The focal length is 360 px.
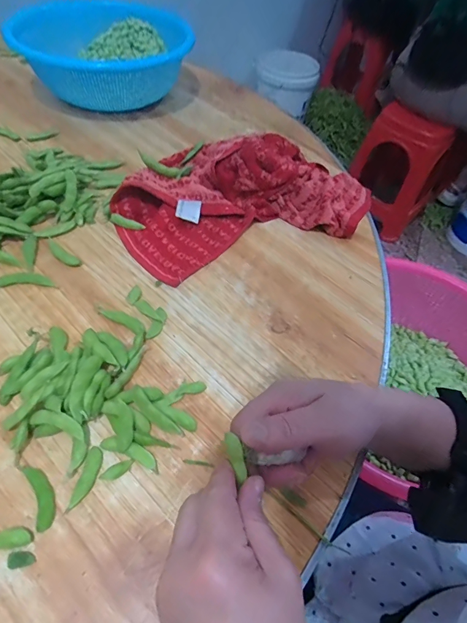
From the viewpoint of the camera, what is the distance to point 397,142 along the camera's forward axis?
1581 millimetres

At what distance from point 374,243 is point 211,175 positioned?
0.229 metres

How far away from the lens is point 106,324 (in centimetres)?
35.8

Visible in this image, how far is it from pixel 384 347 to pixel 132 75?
58.2cm

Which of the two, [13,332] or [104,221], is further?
[104,221]

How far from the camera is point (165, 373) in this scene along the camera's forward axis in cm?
33.2

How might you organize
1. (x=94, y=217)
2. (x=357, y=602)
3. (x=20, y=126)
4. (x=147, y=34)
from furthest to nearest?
(x=147, y=34)
(x=20, y=126)
(x=94, y=217)
(x=357, y=602)

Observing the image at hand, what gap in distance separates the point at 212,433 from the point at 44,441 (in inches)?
5.41

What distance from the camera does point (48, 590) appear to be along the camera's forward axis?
231 millimetres

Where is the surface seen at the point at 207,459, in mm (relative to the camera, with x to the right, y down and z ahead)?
(-21, 121, 288)

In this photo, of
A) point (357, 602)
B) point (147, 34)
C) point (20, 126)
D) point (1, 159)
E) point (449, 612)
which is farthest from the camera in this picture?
point (147, 34)

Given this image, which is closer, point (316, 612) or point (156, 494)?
point (156, 494)

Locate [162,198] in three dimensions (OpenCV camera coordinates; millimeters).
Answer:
(-88, -139, 443)

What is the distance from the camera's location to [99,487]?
0.271 m

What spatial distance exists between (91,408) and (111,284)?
0.150 meters

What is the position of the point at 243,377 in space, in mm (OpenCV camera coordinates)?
(10, 63, 336)

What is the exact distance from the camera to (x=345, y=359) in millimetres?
357

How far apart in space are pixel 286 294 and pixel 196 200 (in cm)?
17.2

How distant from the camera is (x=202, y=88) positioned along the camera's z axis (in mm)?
714

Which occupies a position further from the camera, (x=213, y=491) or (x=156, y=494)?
(x=156, y=494)

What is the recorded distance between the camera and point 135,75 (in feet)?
1.963

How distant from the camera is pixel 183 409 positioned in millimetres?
312

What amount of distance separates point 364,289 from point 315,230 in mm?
110
